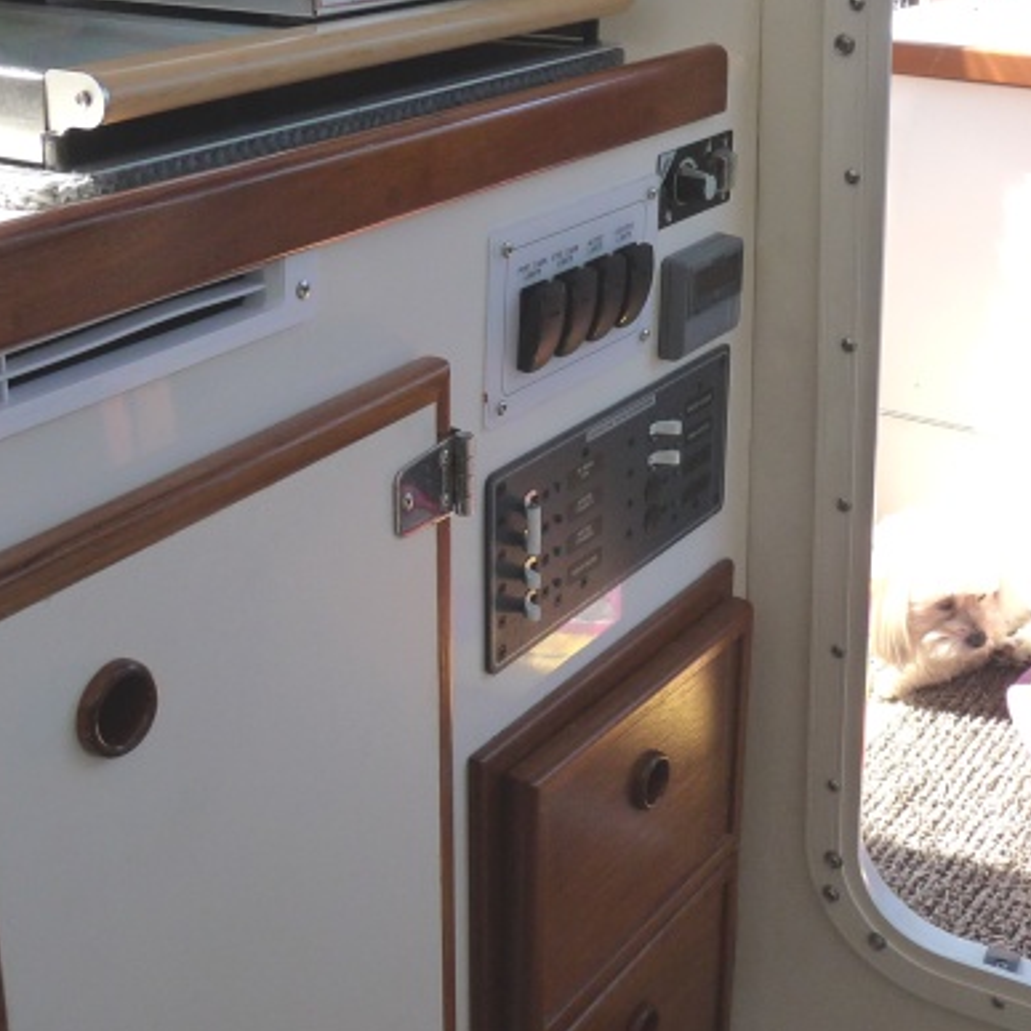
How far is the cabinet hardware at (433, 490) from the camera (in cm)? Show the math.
Endpoints: (469, 434), (396, 535)
Physical size ≈ 6.2 cm
Size in the image = √((469 − 396)² + (535 − 434)²) = 125 px
Focal length ≈ 1720 px
Distance from the camera = focal length × physical size / size in the image = 1720 × 6.2 / 125 = 85.3 cm
